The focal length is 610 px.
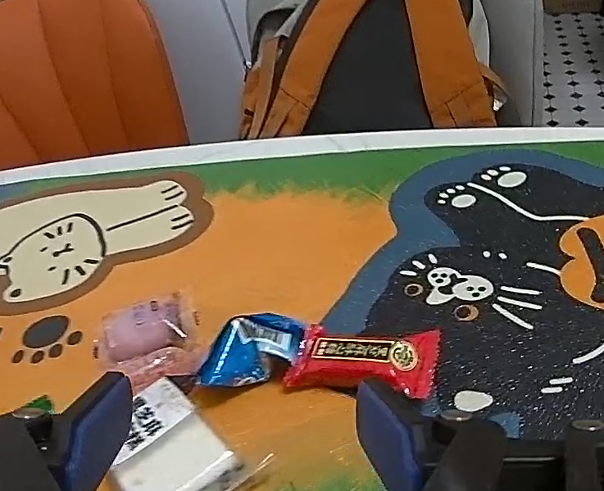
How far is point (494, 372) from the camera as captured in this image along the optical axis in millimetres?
274

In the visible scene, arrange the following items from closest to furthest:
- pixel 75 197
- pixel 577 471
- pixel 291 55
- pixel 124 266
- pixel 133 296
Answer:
pixel 577 471 → pixel 133 296 → pixel 124 266 → pixel 75 197 → pixel 291 55

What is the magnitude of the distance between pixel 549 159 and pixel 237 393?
0.260 metres

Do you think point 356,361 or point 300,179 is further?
point 300,179

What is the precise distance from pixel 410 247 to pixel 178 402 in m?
0.168

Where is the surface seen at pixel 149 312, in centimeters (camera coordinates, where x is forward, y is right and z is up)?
(33.6, -8.5, -3.8)

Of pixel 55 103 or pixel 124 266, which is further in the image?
pixel 55 103

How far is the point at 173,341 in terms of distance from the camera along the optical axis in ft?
1.059

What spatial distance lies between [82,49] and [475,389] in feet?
3.393

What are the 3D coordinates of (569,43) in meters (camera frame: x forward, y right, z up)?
(2.233, 1.105, 0.806)

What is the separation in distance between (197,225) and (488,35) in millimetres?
452

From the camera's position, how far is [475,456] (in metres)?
0.084

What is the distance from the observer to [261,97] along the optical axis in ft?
2.606

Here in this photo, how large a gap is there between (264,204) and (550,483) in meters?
0.370

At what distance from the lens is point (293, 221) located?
0.415 meters

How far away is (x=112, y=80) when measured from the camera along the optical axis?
3.550 feet

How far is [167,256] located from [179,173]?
0.122 metres

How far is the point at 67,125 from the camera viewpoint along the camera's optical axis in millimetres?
1138

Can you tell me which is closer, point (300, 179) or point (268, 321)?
point (268, 321)

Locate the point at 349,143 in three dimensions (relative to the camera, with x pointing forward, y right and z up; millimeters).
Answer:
(482, 38, 80)

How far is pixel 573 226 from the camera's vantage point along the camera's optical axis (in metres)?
0.338

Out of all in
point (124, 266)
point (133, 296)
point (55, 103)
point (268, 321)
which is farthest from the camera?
point (55, 103)

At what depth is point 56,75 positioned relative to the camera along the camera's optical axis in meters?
1.102
